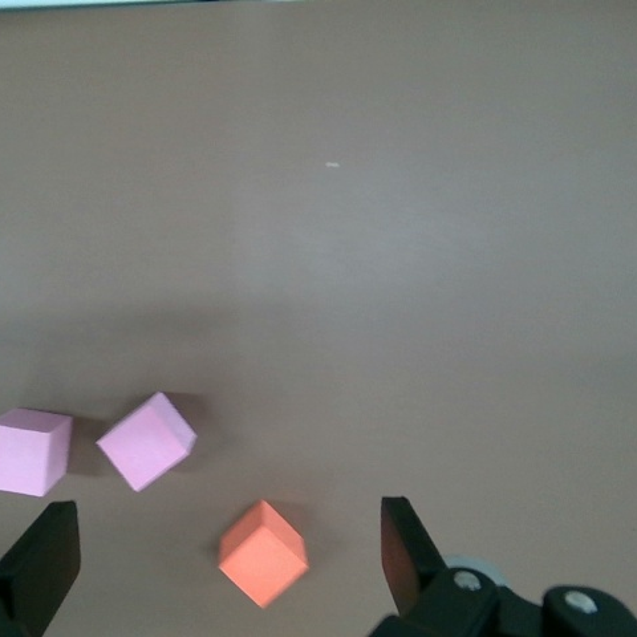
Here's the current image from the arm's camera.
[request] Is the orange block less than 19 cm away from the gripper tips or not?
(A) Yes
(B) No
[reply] B
